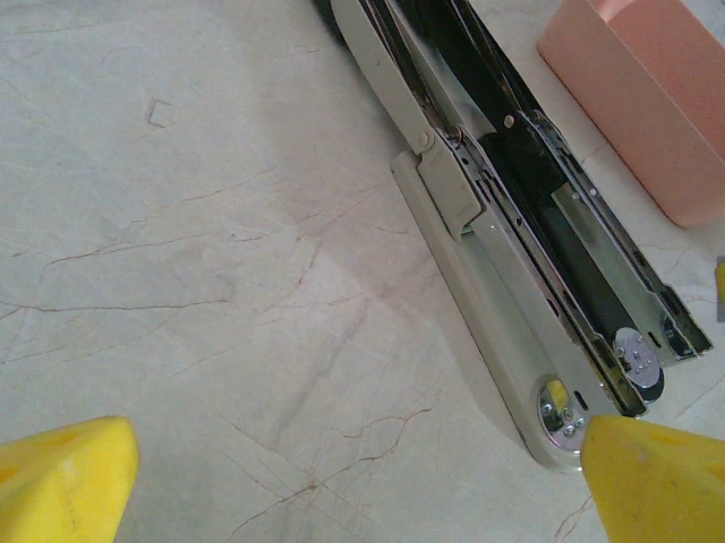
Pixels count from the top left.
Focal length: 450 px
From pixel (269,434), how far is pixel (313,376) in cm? 2.4 cm
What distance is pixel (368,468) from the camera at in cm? 14.8 cm
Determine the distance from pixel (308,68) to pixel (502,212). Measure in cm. 11.7 cm
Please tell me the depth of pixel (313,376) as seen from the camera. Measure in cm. 15.5 cm
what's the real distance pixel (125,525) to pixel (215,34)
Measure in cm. 19.9 cm
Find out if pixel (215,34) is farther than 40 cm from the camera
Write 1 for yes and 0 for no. 0
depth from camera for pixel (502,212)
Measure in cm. 18.8 cm
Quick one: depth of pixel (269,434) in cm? 14.1 cm
